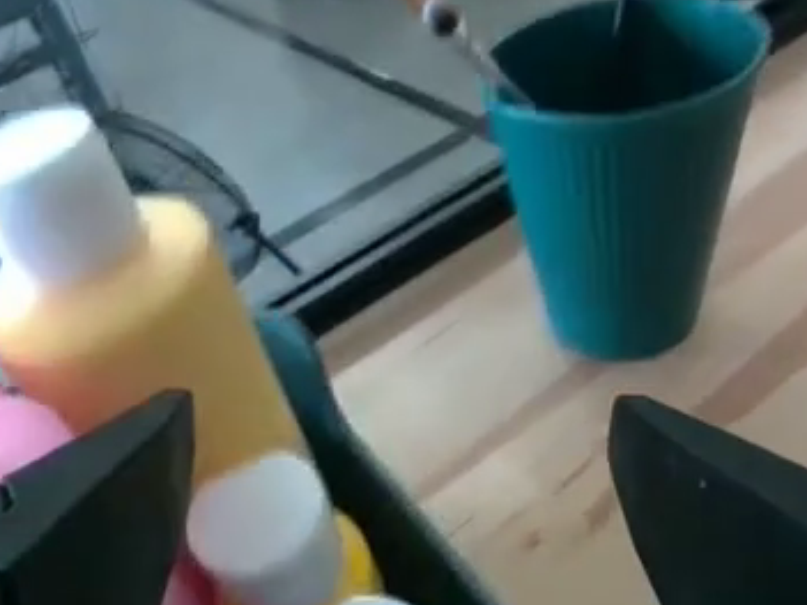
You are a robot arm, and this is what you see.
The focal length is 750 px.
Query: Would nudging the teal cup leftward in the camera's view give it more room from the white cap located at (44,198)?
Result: no
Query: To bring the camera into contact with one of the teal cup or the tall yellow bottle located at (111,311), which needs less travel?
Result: the tall yellow bottle
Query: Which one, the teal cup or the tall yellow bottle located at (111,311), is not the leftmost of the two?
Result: the teal cup
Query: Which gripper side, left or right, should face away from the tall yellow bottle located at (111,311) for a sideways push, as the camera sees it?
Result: right
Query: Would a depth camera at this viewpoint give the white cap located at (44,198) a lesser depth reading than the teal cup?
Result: yes
